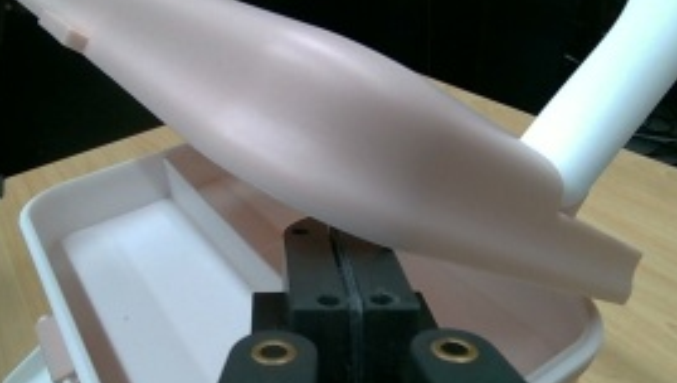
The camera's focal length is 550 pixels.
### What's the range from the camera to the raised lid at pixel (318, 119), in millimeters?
About 81 millimeters.

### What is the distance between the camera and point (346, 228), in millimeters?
About 85 millimeters.

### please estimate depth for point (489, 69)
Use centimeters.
About 167.0 centimeters.

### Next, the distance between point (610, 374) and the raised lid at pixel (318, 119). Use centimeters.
About 31.0 centimeters.

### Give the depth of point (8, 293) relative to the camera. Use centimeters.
About 39.0 centimeters.

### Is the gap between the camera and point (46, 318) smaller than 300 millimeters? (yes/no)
Yes.

